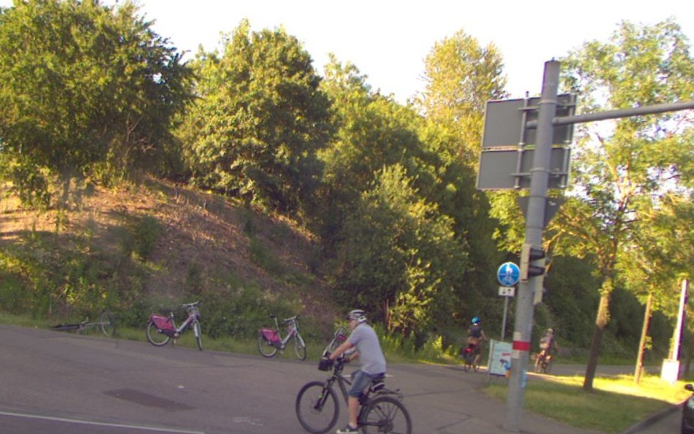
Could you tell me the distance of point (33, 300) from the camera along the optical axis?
18863 millimetres

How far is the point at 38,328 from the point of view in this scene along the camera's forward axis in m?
16.1

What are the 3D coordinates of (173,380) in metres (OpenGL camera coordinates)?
(-2.94, -2.65, -11.78)

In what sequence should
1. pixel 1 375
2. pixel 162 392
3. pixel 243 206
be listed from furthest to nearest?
pixel 243 206 > pixel 162 392 > pixel 1 375

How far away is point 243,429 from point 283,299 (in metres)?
13.4

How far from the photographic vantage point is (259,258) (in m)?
28.4

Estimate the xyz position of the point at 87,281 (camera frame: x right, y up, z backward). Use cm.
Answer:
(-763, -178, -2032)

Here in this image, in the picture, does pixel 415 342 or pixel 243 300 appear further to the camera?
pixel 415 342

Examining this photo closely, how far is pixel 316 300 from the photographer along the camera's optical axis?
93.7ft

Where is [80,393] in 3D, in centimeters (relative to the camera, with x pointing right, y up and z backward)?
(-377, -238, -964)

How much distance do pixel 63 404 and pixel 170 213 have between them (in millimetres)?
20321

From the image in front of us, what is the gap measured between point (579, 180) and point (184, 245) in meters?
13.6

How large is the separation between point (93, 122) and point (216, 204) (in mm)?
9516

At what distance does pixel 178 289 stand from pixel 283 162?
39.5 feet

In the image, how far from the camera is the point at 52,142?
22191mm

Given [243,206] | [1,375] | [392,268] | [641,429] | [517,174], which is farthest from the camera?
[243,206]

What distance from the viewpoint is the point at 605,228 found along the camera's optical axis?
20.9 meters

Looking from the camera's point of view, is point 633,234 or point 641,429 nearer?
point 641,429

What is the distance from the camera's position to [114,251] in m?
23.7

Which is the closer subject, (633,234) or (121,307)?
(121,307)

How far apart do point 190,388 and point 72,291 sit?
993cm

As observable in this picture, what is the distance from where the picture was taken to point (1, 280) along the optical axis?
66.8 feet

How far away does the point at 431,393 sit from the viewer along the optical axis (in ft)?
53.8
